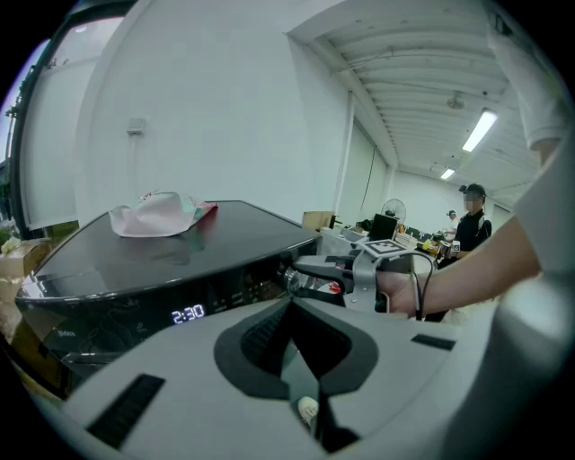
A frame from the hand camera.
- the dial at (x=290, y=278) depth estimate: 22 cm
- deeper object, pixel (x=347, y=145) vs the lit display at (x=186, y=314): pixel (x=347, y=145)
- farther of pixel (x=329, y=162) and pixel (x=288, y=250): pixel (x=329, y=162)
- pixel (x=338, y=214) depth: 205 cm
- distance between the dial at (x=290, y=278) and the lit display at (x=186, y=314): 16 cm
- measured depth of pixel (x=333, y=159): 144 cm
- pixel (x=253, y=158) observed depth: 86 cm
